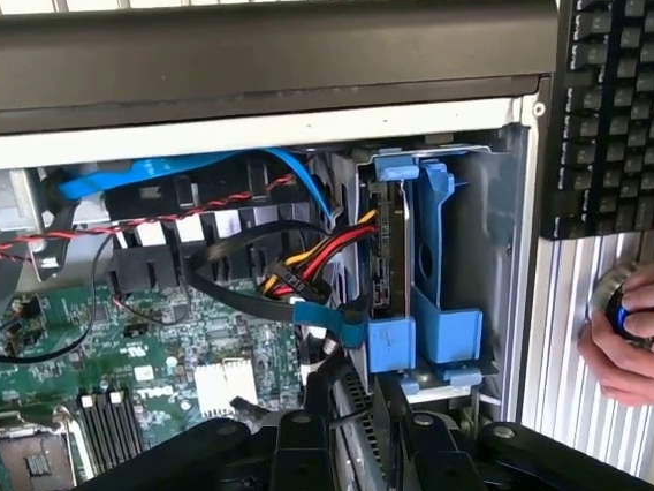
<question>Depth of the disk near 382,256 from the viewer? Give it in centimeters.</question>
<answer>19.8</answer>
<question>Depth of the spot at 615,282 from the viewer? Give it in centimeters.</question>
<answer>40.3</answer>
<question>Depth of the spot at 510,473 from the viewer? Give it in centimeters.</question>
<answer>9.4</answer>
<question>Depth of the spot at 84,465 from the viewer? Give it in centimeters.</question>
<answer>35.6</answer>
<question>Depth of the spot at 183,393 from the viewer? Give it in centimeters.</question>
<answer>35.5</answer>
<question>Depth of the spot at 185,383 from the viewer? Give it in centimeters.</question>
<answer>35.3</answer>
